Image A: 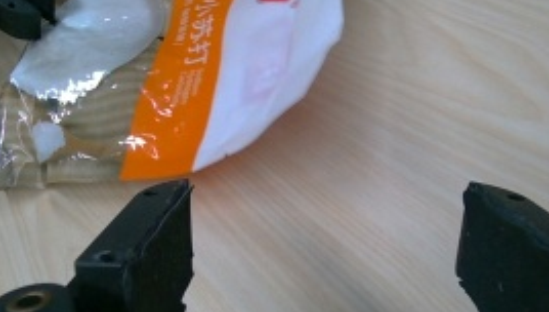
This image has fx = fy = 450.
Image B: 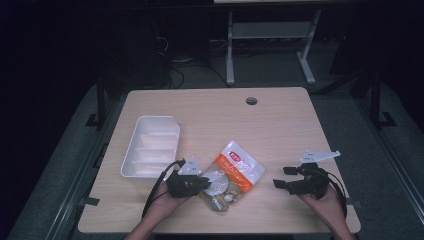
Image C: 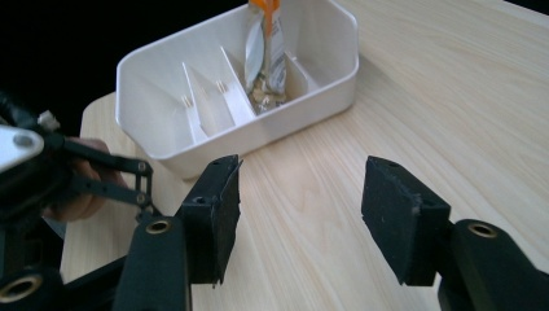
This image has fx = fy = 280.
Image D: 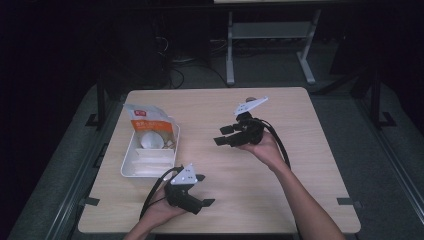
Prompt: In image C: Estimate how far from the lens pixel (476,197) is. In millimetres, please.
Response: From where the picture was taken, pixel (476,197) is about 221 mm away.

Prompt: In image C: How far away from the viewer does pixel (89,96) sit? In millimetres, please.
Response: Pixel (89,96) sits 1051 mm from the camera.

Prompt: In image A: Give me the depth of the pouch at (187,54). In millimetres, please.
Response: The distance from the camera to the pouch at (187,54) is 212 mm.

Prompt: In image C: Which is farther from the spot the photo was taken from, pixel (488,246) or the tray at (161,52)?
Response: Measured from the camera, the farther of pixel (488,246) and the tray at (161,52) is the tray at (161,52).

